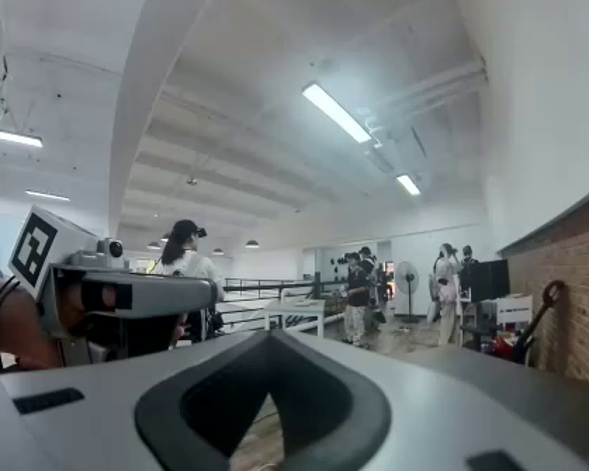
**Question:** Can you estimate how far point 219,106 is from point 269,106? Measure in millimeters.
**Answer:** 876 millimeters

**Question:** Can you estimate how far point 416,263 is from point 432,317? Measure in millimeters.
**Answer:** 2271 millimeters

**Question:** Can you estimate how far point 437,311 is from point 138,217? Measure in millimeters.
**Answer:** 7585 millimeters

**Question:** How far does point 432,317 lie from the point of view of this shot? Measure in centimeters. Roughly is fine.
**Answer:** 306 centimeters

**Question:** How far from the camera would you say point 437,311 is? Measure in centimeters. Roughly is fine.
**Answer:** 302 centimeters

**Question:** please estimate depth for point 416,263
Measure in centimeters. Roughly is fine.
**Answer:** 507 centimeters

